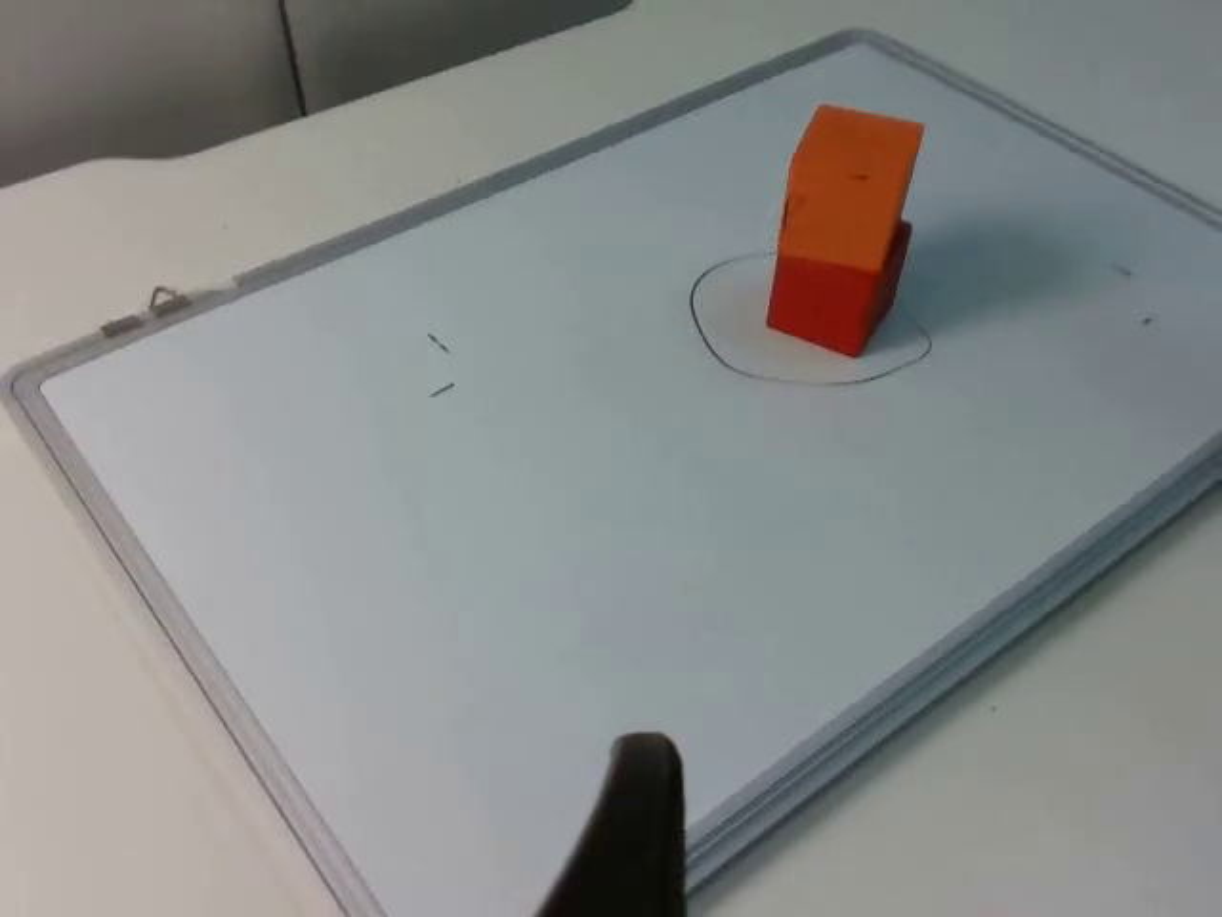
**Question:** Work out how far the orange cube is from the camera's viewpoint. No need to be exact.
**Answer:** approximately 51 centimetres

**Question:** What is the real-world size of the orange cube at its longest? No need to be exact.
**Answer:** approximately 11 centimetres

